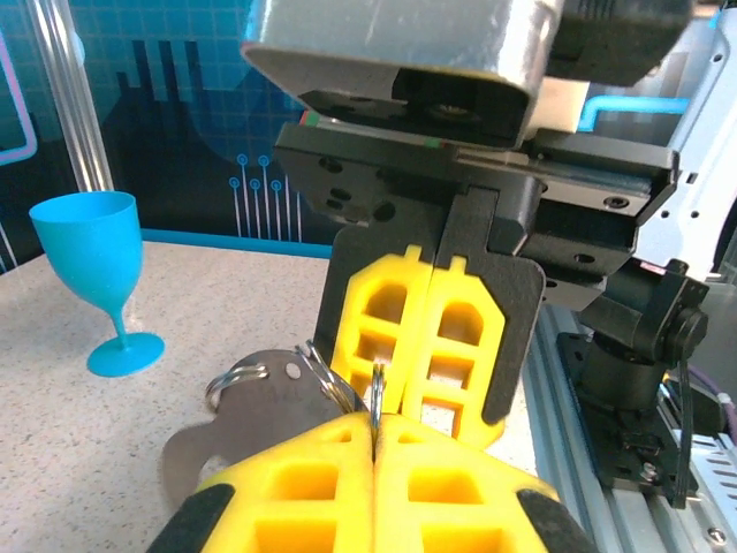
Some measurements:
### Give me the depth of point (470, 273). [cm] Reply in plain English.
As far as I can tell, point (470, 273) is 11cm from the camera.

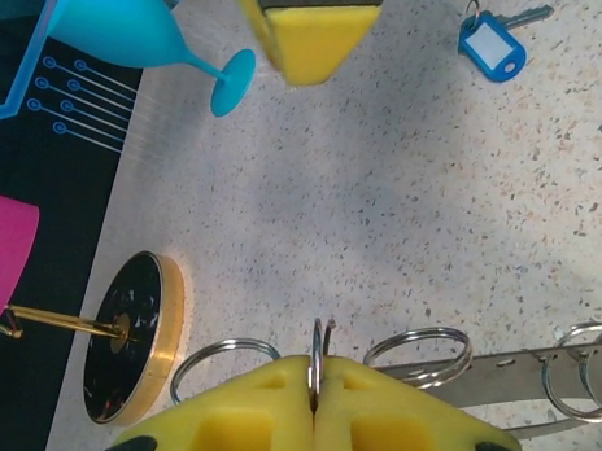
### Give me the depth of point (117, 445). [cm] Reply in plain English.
As far as I can tell, point (117, 445) is 7cm from the camera.

